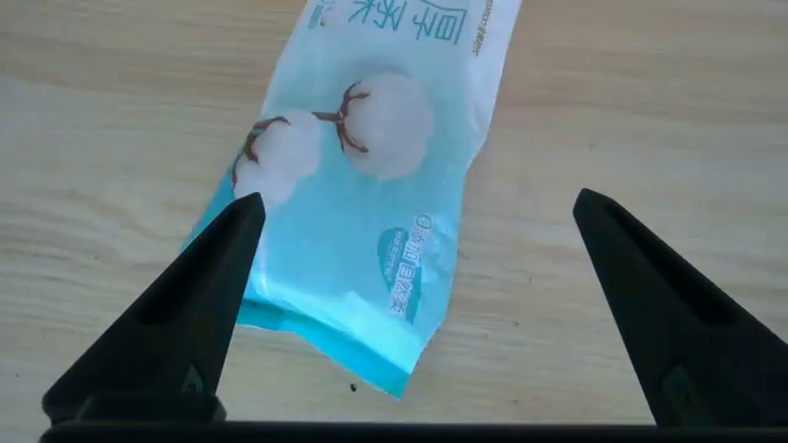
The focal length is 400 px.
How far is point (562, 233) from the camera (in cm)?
23.5
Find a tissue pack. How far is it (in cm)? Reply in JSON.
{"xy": [356, 185], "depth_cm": 19.5}
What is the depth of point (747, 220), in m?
0.234
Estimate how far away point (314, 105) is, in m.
0.205
